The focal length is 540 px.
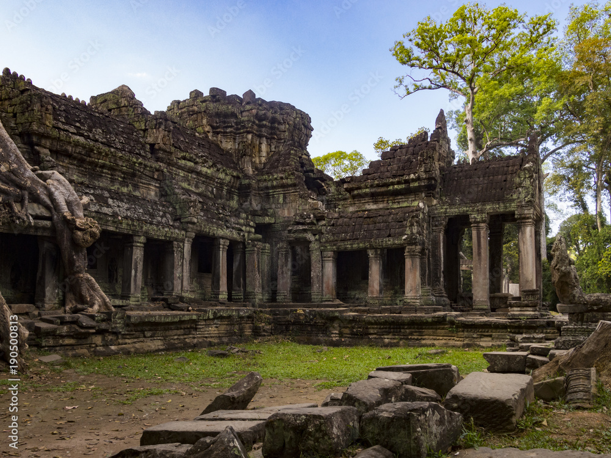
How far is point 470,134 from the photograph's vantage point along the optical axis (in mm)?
27000

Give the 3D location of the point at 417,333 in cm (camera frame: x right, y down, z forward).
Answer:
(263, 246, 1273)

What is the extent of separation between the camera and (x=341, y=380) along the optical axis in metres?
7.98

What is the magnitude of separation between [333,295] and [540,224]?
24.7 feet

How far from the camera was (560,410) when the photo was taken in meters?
5.11

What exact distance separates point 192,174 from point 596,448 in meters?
15.9

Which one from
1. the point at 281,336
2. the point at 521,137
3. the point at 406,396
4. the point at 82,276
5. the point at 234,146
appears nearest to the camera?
the point at 406,396

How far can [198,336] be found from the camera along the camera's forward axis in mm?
13000

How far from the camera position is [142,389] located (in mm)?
7363

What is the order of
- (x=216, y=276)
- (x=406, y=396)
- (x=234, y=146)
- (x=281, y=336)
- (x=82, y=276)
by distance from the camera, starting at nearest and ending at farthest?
(x=406, y=396) < (x=82, y=276) < (x=281, y=336) < (x=216, y=276) < (x=234, y=146)

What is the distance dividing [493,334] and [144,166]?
415 inches

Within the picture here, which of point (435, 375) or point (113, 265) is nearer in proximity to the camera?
point (435, 375)

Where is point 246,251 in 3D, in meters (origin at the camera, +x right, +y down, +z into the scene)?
(-2.03, 0.79, 18.55)

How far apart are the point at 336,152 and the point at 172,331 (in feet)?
99.8

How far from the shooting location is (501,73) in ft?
95.6

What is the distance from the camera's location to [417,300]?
14500 millimetres

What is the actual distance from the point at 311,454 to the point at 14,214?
8373 mm

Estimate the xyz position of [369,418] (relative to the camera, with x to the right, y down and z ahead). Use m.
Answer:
(0.50, 1.47, 4.18)

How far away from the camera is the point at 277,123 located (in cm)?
2247

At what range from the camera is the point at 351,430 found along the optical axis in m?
4.23

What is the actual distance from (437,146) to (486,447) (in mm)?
14060

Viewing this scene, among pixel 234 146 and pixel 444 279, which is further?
pixel 234 146

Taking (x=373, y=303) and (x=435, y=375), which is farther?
(x=373, y=303)
